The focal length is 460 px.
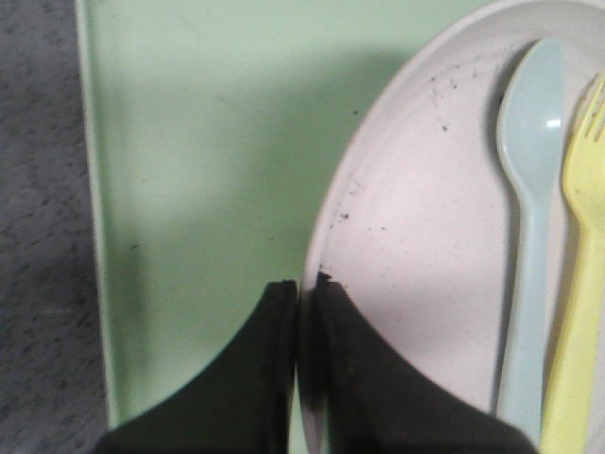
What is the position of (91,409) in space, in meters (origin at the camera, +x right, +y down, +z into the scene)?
(-0.084, 0.080, 0.185)

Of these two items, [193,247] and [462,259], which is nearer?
[462,259]

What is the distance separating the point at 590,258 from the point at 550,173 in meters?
0.044

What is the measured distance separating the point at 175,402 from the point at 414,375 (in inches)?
1.48

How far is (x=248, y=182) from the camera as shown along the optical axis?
0.226 m

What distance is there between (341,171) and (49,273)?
13.2 cm

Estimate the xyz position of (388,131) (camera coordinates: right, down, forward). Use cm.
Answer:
(2.8, -2.4, 15.2)

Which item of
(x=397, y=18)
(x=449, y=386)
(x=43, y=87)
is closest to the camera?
(x=449, y=386)

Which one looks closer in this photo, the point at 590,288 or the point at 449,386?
the point at 449,386

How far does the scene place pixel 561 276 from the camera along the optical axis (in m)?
0.205

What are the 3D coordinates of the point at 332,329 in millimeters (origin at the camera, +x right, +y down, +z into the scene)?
(6, 25, 93)

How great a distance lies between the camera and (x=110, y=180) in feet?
0.653

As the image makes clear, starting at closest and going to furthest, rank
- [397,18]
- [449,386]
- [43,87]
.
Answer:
1. [449,386]
2. [43,87]
3. [397,18]

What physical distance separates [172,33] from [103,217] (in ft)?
0.317

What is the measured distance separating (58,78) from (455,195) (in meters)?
0.174

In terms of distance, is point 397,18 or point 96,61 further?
point 397,18

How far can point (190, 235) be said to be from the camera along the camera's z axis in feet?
0.692

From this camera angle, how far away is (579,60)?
0.608ft

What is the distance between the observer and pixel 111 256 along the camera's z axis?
0.630 ft

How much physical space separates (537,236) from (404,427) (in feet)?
0.506

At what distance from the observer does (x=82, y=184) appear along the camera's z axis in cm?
19.9

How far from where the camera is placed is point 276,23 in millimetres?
247

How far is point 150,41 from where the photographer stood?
0.724 ft
